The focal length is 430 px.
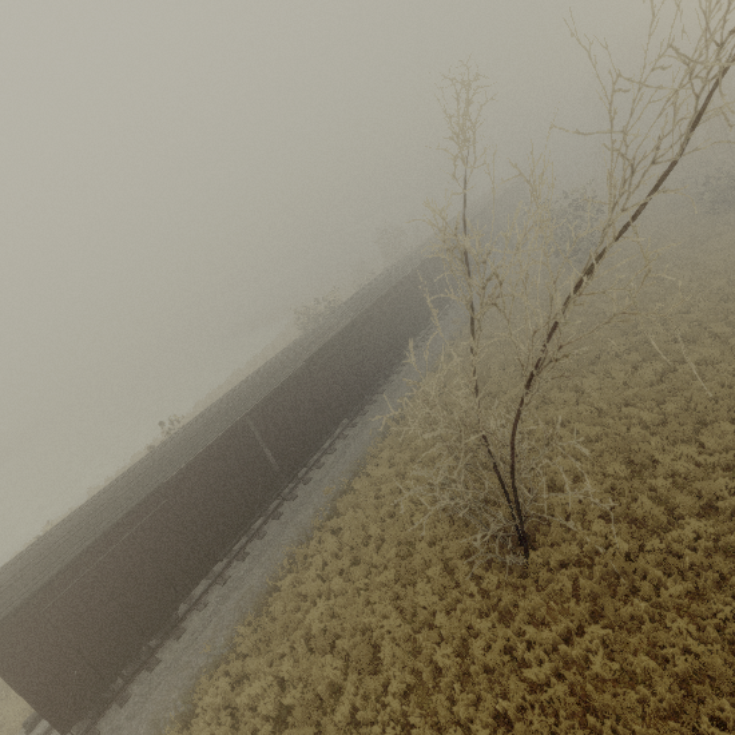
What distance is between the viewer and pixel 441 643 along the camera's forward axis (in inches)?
432

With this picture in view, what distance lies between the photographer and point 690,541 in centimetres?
1087

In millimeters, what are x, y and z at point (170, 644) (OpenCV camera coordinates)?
(-6533, 9108, 14130)

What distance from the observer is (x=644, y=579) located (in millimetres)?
10852

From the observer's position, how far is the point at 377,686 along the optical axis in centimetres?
1070

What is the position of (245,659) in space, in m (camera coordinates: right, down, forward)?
(-3.74, 8.81, 13.09)

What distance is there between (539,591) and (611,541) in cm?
230

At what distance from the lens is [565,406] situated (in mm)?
17519

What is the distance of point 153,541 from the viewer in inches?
527

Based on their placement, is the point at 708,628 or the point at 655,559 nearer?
the point at 708,628

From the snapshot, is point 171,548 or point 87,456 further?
point 87,456

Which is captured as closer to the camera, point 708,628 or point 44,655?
point 708,628

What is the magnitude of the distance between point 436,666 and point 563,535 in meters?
4.92

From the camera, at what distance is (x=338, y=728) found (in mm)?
10581

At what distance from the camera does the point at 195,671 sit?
42.9ft

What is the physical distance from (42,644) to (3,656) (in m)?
0.80

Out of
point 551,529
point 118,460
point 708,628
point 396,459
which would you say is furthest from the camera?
point 118,460

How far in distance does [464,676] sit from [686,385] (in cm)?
1216

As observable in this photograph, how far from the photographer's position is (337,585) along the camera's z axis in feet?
46.2

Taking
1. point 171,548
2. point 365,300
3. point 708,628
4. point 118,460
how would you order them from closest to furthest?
point 708,628 → point 171,548 → point 365,300 → point 118,460

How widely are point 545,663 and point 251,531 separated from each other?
39.0 ft
